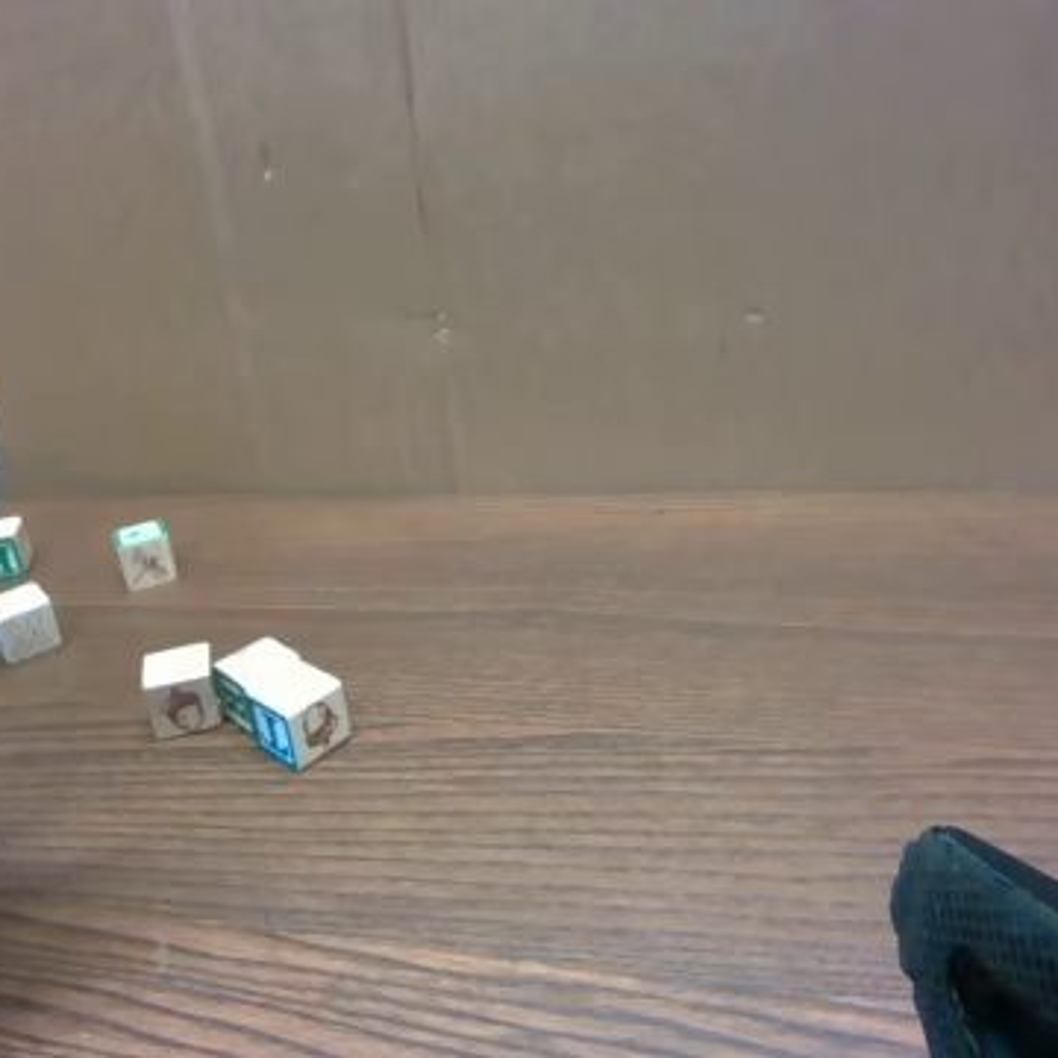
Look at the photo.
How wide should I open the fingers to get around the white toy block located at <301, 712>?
Roughly 40 mm
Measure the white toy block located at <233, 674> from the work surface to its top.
Roughly 31 mm
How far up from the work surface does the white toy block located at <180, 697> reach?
Roughly 31 mm
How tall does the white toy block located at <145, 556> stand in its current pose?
Roughly 32 mm
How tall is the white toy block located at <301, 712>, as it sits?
Roughly 31 mm
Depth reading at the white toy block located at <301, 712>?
Roughly 396 mm
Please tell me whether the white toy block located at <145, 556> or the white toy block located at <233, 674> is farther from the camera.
The white toy block located at <145, 556>
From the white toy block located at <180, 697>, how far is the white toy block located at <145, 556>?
Roughly 165 mm
